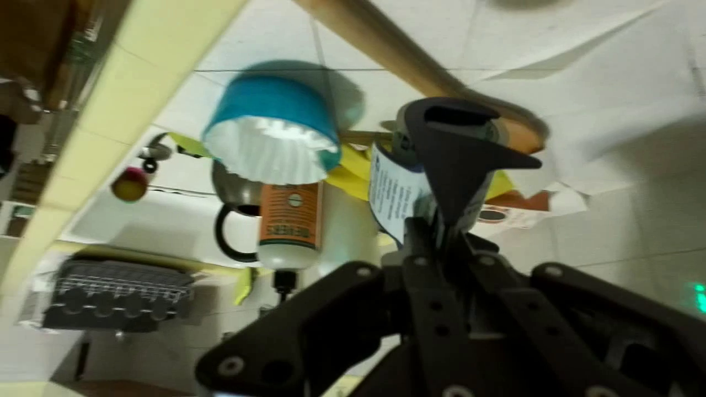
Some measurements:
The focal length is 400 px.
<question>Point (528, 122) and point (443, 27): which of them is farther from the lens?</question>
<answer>point (528, 122)</answer>
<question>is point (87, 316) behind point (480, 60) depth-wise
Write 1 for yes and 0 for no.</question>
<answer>1</answer>
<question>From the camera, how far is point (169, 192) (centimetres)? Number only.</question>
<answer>100.6</answer>
